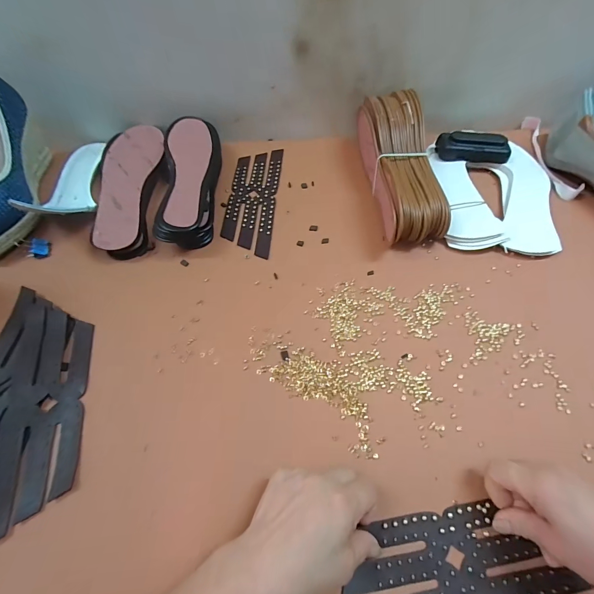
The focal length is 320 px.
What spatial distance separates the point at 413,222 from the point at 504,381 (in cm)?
20.6

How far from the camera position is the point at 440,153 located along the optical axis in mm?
503

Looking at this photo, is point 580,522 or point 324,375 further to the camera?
point 324,375

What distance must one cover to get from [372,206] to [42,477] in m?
0.483

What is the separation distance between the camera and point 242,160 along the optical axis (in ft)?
1.674

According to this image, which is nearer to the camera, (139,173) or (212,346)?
(212,346)

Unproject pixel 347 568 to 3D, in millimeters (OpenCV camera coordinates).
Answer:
(35, 188, 224)

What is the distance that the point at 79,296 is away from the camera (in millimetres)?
378

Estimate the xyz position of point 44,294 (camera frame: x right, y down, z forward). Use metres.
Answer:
(-0.289, -0.003, 0.369)

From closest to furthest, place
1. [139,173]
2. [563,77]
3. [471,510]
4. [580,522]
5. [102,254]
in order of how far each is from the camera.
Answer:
[580,522], [471,510], [102,254], [139,173], [563,77]

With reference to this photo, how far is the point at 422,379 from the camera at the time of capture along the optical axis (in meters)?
0.344

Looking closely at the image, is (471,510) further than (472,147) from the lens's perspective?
No

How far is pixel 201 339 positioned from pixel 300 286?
0.133 metres

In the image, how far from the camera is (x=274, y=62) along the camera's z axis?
0.544 m

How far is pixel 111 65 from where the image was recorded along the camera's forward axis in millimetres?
511

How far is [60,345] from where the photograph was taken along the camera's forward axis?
34.3cm

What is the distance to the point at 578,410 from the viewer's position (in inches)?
12.89

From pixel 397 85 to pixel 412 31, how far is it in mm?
64

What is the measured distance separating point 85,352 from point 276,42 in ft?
1.792

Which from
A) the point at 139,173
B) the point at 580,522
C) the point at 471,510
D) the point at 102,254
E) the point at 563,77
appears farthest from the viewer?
the point at 563,77

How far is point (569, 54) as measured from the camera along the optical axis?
1.666 ft

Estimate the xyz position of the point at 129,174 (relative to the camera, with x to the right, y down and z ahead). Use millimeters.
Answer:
(-231, -169, 446)

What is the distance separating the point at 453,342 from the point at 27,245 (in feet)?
1.699
